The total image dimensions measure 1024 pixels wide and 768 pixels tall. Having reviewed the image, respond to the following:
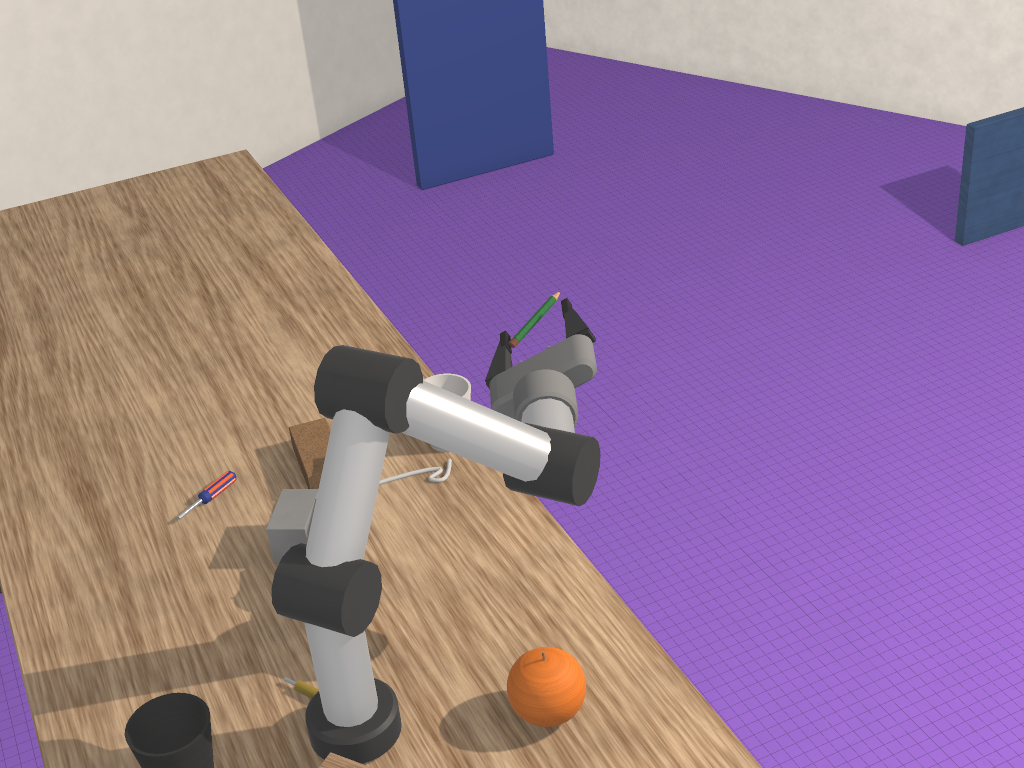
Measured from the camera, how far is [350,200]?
4.300 m

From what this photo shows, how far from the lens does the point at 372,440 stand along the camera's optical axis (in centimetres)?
120.8

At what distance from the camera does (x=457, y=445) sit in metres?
1.259

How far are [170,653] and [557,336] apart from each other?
85.38 inches

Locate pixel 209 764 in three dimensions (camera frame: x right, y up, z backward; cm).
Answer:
(-27.4, -34.5, -126.1)

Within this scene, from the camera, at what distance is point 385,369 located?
119.5cm

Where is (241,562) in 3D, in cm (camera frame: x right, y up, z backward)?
(-30.2, -19.9, -155.2)

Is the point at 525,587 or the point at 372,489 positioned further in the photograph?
the point at 525,587

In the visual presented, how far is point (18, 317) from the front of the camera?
6.821ft

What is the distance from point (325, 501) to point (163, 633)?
36.6cm

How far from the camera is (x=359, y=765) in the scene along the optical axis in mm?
1224

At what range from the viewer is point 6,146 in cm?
380.4

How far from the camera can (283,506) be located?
1.549 meters

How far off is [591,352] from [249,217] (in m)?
1.055

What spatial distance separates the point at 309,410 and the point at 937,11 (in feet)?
10.349

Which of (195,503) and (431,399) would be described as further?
(195,503)

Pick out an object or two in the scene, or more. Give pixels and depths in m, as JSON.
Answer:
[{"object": "pencil", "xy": [534, 320], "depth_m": 1.525}, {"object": "screwdriver", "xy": [212, 491], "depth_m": 1.647}]

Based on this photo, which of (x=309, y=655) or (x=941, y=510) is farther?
(x=941, y=510)
